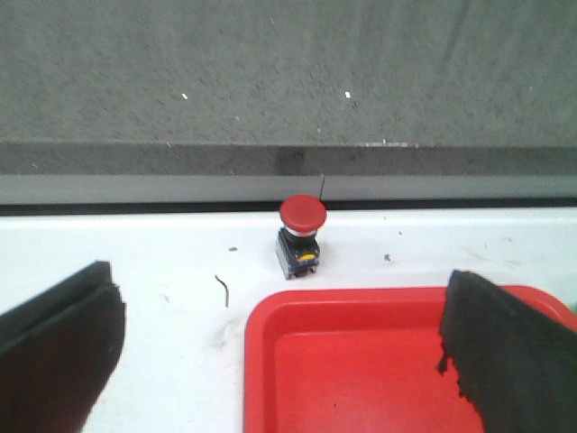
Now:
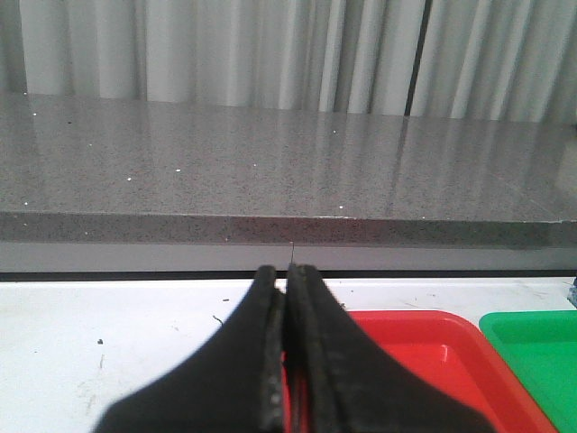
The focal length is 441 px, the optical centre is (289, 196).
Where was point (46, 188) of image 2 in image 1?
out of view
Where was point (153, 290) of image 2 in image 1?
[139, 233]
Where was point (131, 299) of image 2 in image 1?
[109, 248]
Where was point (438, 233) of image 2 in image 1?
[534, 162]
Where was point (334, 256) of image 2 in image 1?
[379, 187]
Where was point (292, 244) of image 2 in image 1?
[323, 175]
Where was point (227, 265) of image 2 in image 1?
[235, 197]
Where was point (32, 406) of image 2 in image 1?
out of view
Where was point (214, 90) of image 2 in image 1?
out of view
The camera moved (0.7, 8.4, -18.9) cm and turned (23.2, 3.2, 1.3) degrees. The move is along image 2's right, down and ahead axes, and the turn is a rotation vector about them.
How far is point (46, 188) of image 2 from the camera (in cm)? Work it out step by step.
Same point in image 1: out of view, so can't triangulate
Depth by eye ≈ 58.3 cm
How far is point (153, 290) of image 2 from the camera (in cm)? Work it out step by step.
Same point in image 1: (139, 233)
Lens distortion: small
Corrected for the turn = (139, 233) rotated by (-23.2, -3.2, -1.3) degrees = (92, 438)
Parallax in y = 438 − 290 = 148 px
Pixels from centre = 438 − 196 = 242 px
Depth = (focal length × move down − pixels from centre × move ahead) ÷ parallax = (441 × 8.4 − 242 × (-18.9)) ÷ 148 = (3704.4 − (-4573.8)) ÷ 148 = 8278.2 ÷ 148 = 55.9 cm
